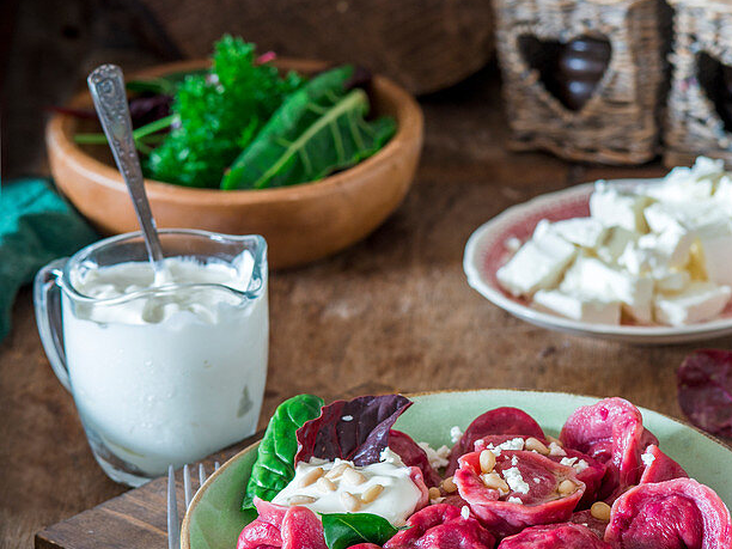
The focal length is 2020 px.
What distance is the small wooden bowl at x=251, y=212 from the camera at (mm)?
992 millimeters

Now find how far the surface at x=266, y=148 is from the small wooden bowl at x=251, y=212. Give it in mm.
44 millimeters

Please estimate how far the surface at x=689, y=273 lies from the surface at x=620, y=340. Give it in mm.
52 millimeters

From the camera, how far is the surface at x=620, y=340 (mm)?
925 millimeters

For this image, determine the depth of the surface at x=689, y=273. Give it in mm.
950 millimeters

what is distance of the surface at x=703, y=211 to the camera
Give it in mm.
962 millimeters

